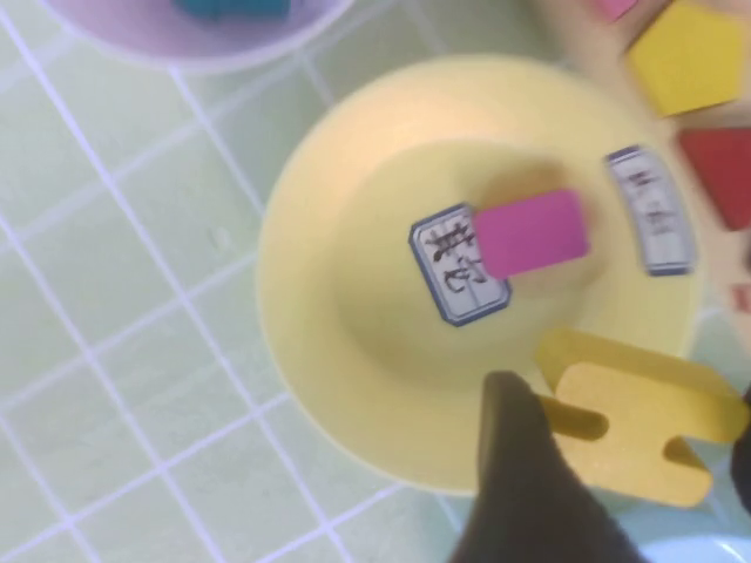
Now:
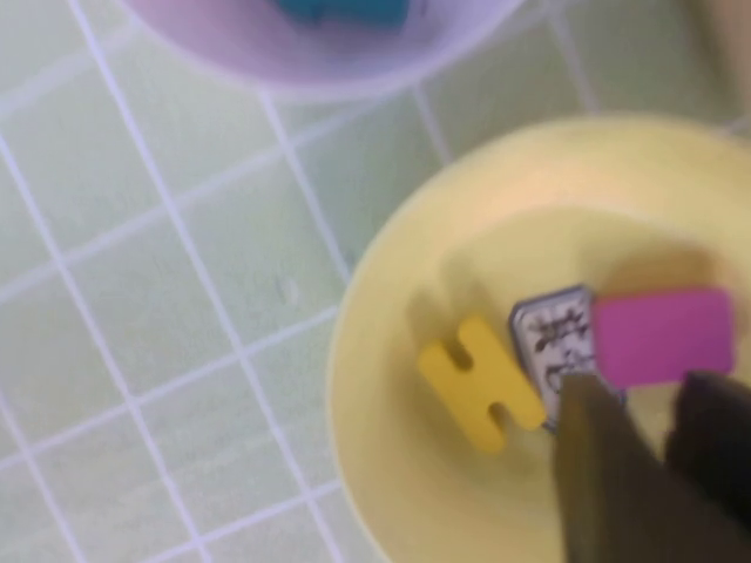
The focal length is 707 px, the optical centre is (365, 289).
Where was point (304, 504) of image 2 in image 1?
[253, 421]
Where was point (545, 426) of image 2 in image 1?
[450, 322]
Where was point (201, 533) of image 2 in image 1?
[163, 459]
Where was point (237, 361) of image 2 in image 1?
[181, 305]
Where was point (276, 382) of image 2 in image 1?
[217, 319]
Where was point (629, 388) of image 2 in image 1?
[508, 285]
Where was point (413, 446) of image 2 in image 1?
[340, 354]
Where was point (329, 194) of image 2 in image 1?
[244, 149]
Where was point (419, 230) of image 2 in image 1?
[323, 167]
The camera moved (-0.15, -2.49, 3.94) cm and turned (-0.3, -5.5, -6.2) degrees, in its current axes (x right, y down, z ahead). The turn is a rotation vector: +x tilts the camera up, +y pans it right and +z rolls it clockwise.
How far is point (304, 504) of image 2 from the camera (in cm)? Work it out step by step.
Match in image 1: (253, 421)
Lens distortion: small
Corrected for the turn = (253, 421) rotated by (0.3, 5.5, 6.2) degrees = (309, 407)
Shift in y = 407 − 504 = -97 px
Pixels from centre = 407 − 289 = 118 px
Depth = (focal length × move down − pixels from centre × move ahead) ÷ shift = (707 × (-2.49) − 118 × 3.94) ÷ (-97) = (-1760.43 − 464.92) ÷ (-97) = -2225.35 ÷ (-97) = 22.9 cm
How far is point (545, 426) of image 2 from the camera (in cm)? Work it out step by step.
Match in image 1: (450, 322)
Lens distortion: small
Corrected for the turn = (450, 322) rotated by (0.3, 5.5, 6.2) degrees = (516, 332)
Shift in y = 332 − 426 = -94 px
Pixels from centre = 332 − 289 = 43 px
Depth = (focal length × move down − pixels from centre × move ahead) ÷ shift = (707 × (-2.49) − 43 × 3.94) ÷ (-94) = (-1760.43 − 169.42) ÷ (-94) = -1929.85 ÷ (-94) = 20.5 cm
